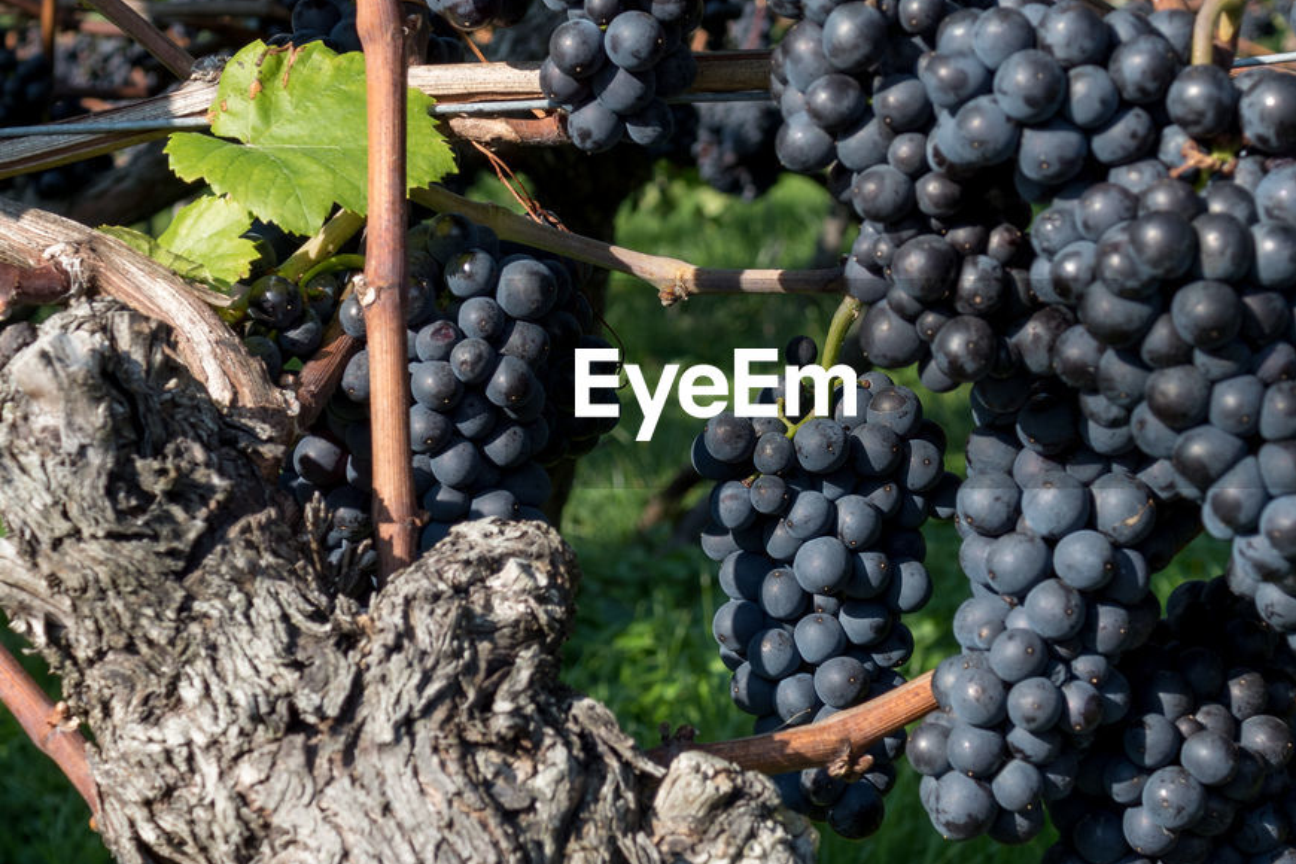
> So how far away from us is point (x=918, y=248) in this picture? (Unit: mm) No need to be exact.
612 mm.
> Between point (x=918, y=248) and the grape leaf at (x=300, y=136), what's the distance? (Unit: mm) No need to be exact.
202 mm.
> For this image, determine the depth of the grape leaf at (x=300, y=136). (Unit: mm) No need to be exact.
731 mm.
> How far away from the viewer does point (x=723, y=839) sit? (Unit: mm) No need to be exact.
629 mm.
